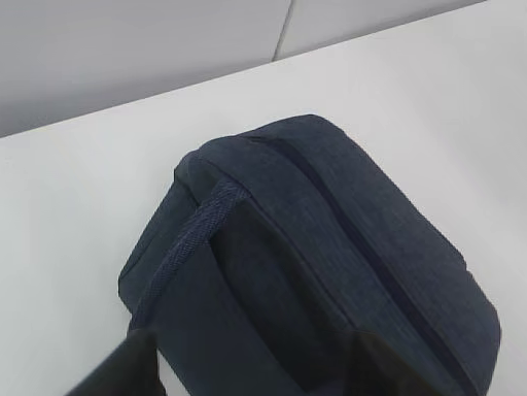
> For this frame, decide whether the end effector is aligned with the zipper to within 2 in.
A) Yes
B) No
A)
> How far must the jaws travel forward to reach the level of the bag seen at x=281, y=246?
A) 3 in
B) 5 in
B)
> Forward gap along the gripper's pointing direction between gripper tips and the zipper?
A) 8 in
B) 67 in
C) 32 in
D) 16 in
A)
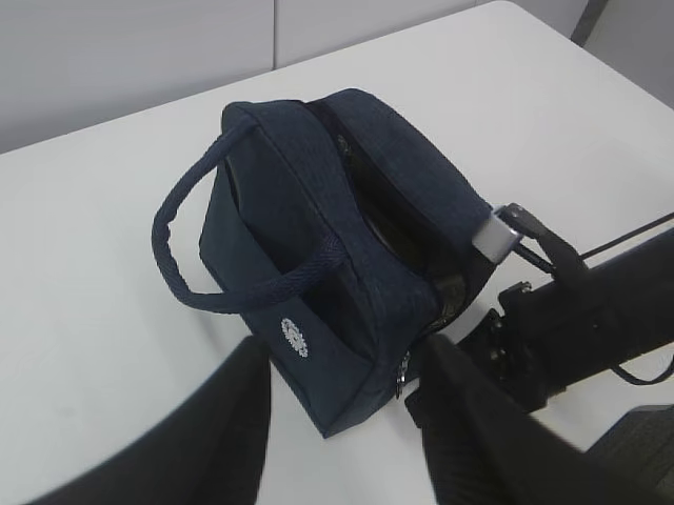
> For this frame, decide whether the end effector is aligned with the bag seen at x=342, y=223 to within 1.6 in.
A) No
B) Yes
B)
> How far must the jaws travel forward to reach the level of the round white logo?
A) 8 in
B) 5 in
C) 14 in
A)
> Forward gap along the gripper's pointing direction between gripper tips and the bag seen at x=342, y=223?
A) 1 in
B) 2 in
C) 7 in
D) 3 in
C)
